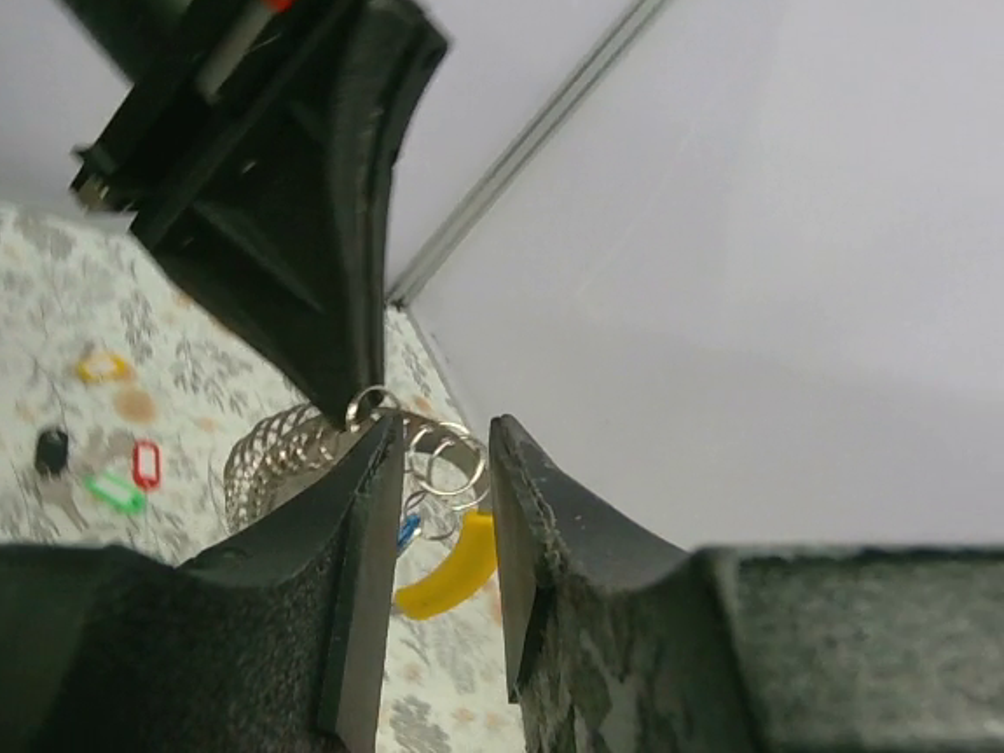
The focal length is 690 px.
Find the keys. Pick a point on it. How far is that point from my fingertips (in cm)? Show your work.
Where the fingertips would meet: pixel (448, 427), depth ≈ 14.9 cm
Keys: pixel (114, 490), depth ≈ 53.3 cm
Ahead = object depth − fingertip depth = 53.3 − 14.9 = 38.4 cm
Right of the fingertips ≈ -26.4 cm
Down from the fingertips ≈ 9.8 cm
Distance = √(ahead² + right² + down²) = √(38.4² + (-26.4)² + 9.8²) = 47.6 cm
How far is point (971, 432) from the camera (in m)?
0.60
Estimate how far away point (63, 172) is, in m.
0.75
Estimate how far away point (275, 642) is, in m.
0.05
